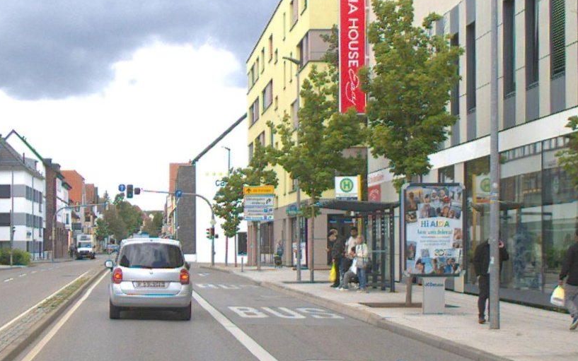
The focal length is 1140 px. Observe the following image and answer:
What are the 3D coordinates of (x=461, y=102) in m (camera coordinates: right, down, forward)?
(4.67, -2.03, 31.82)

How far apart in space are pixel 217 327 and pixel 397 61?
334 inches

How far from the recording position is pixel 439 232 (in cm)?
2369

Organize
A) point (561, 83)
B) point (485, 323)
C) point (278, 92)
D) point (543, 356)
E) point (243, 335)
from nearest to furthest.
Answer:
1. point (543, 356)
2. point (243, 335)
3. point (485, 323)
4. point (561, 83)
5. point (278, 92)

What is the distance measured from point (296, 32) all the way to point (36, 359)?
51.2m

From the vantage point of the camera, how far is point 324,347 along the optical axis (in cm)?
1720

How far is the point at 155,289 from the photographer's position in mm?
21646

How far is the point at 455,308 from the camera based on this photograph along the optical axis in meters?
24.8

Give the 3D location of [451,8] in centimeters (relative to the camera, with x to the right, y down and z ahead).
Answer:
(454, -460, 3311)

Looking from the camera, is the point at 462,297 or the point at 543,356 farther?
the point at 462,297

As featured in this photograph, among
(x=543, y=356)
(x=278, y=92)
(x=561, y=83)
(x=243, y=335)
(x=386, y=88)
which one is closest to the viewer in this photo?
(x=543, y=356)

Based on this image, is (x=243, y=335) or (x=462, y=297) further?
(x=462, y=297)

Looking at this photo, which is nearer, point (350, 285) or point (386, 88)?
point (386, 88)

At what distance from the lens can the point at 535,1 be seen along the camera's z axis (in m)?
26.9

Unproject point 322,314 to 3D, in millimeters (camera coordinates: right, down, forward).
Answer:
(742, 2800, 25076)

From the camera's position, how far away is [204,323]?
2200cm

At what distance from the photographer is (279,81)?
73264 mm

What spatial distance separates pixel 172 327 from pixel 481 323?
5.55 metres

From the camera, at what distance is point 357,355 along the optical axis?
1599cm

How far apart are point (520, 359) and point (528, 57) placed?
1311cm

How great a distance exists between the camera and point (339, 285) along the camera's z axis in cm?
3392

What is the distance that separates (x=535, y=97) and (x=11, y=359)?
15.6m

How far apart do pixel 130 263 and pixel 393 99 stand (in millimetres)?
7839
